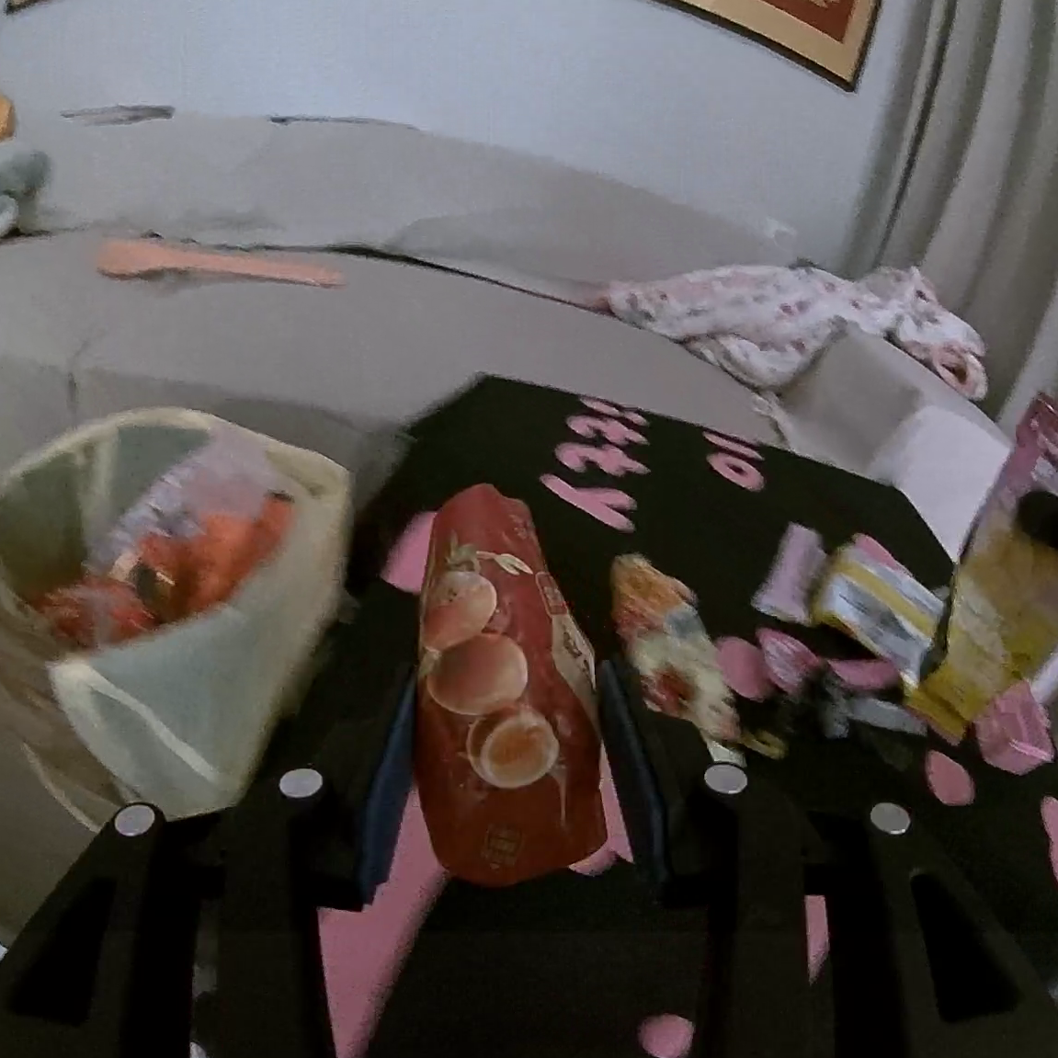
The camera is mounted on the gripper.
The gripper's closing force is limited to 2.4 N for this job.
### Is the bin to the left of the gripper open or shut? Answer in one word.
Open

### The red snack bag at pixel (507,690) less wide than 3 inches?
Yes.

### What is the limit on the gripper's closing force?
The closing force is limited to 2.4 N.

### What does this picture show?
A gripper holds a packet above a black surface with pink markings and scattered wrappers, with a bin on the left and a pale sofa behind.

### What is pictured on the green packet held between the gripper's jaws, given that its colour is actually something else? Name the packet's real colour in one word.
Red

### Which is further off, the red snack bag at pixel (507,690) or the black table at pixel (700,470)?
The black table.

